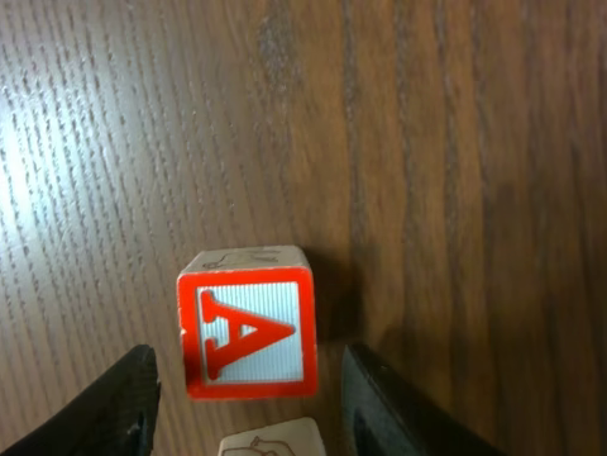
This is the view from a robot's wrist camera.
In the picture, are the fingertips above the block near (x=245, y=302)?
no
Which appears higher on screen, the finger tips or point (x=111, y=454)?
the finger tips
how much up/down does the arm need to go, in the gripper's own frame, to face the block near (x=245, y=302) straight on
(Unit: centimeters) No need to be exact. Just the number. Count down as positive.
-2
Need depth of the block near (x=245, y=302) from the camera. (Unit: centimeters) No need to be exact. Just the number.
9
